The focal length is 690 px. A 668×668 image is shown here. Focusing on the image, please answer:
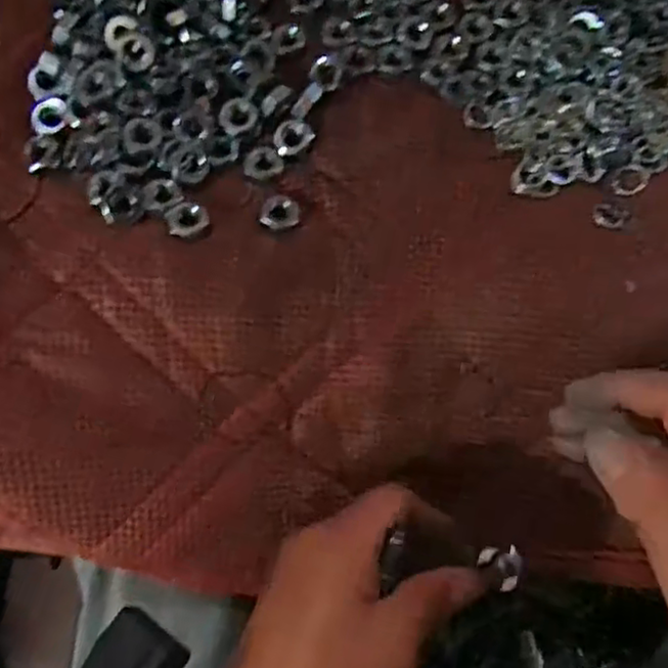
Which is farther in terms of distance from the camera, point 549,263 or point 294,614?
point 549,263

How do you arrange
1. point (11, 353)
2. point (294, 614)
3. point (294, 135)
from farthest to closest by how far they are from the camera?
1. point (294, 135)
2. point (11, 353)
3. point (294, 614)

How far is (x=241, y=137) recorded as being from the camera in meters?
0.30

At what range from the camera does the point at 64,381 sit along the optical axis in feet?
0.92

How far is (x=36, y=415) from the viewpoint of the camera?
27.5 centimetres

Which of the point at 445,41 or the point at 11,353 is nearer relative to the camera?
the point at 11,353

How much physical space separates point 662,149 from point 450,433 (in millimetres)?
158

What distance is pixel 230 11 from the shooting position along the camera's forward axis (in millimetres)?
310

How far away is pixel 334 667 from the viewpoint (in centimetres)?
23.8

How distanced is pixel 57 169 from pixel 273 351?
122 mm

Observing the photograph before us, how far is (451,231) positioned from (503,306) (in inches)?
1.55

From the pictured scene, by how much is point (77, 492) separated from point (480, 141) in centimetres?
23.0

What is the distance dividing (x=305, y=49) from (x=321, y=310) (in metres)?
0.12

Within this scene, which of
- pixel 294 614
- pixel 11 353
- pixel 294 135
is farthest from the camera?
pixel 294 135

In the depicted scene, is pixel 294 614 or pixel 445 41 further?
pixel 445 41

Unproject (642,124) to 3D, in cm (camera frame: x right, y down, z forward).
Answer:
(13.8, -9.4, 31.1)

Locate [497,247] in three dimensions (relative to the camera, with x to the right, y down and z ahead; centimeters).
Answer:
(7.1, -3.8, 29.9)

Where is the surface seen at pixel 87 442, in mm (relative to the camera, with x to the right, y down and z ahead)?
(-101, 44, 280)

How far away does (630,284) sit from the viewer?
0.29 meters

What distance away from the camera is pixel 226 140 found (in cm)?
30.1

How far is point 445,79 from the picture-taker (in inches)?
12.47

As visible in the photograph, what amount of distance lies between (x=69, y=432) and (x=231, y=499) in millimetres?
74

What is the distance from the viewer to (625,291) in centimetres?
29.4
